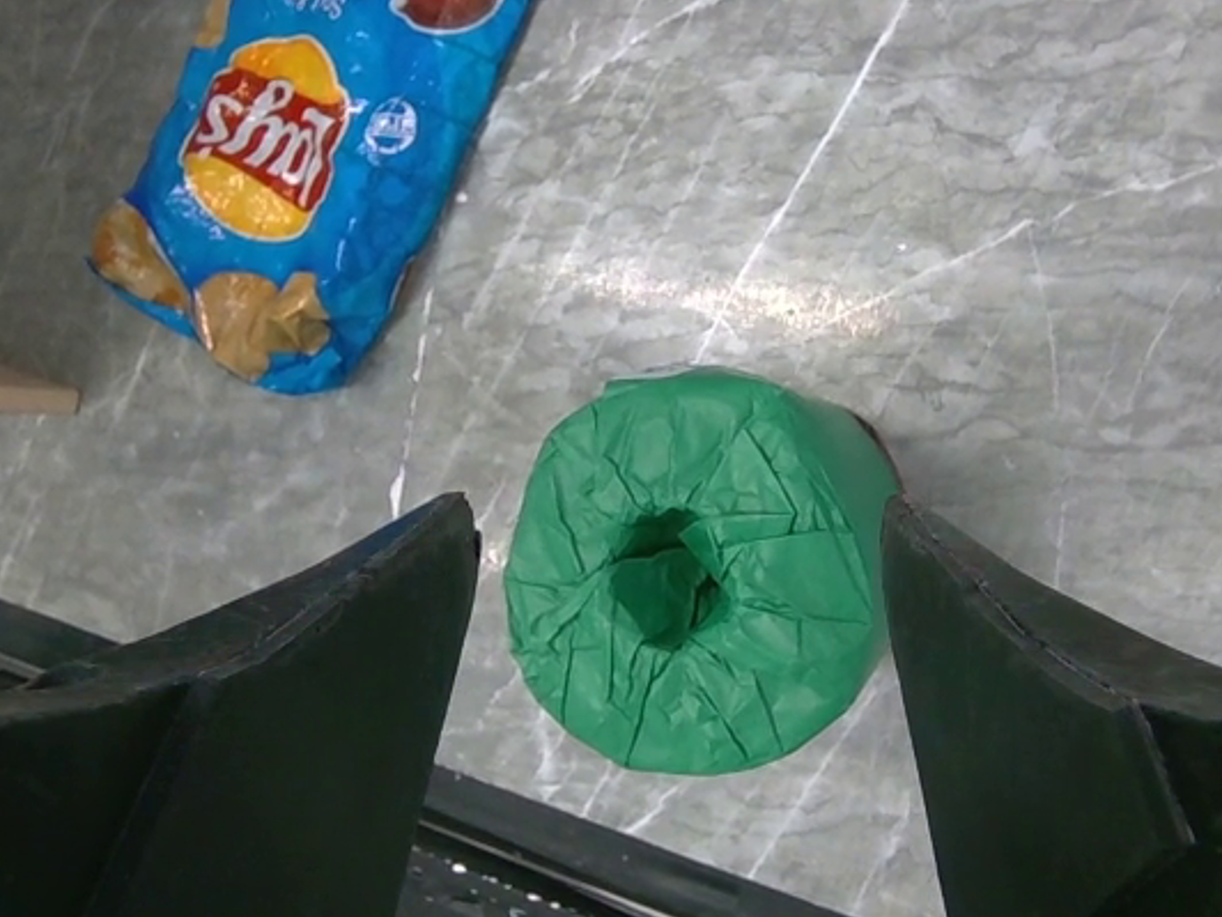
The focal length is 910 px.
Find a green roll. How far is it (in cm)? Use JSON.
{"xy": [660, 669], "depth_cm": 24.6}
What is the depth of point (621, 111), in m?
0.384
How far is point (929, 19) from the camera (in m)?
0.339
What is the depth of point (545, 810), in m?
0.388
